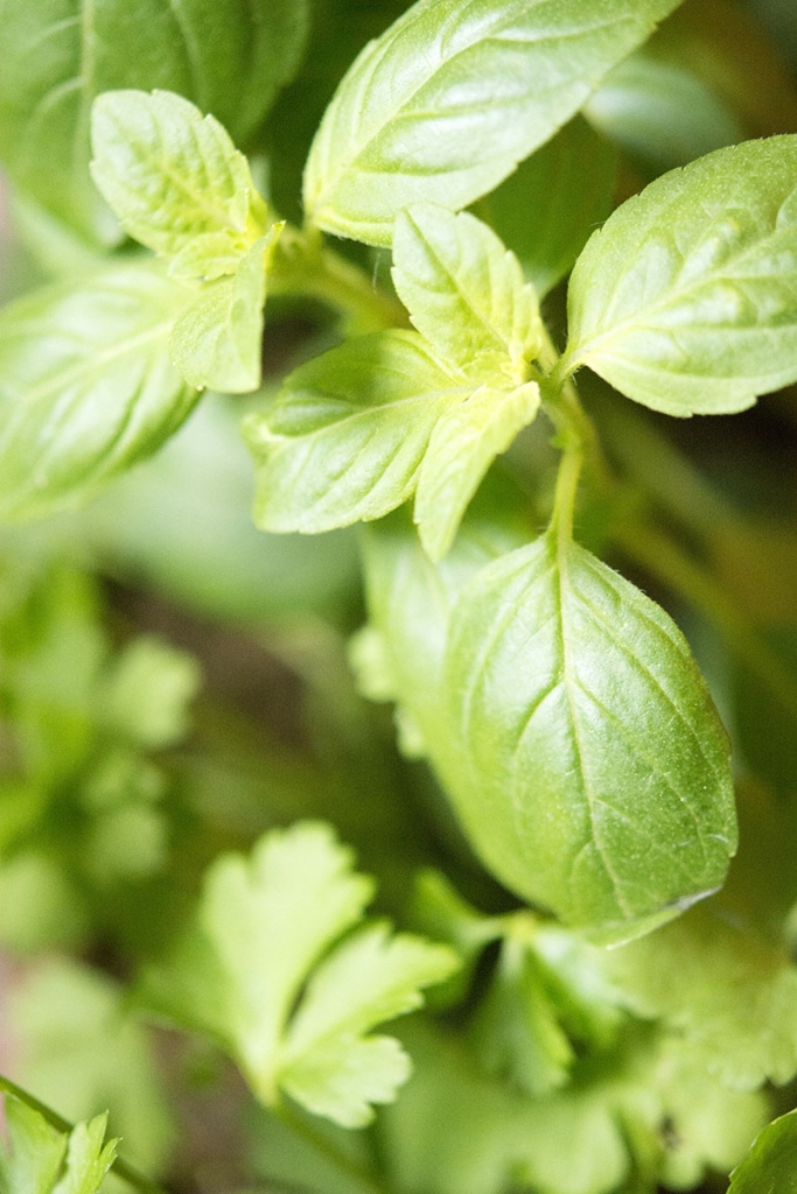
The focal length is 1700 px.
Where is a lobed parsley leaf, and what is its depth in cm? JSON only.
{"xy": [300, 976], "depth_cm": 20.6}
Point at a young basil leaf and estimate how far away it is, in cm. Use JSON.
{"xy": [586, 742], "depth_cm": 15.3}
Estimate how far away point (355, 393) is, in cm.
15.7
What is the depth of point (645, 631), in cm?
15.2
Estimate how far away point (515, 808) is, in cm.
16.1
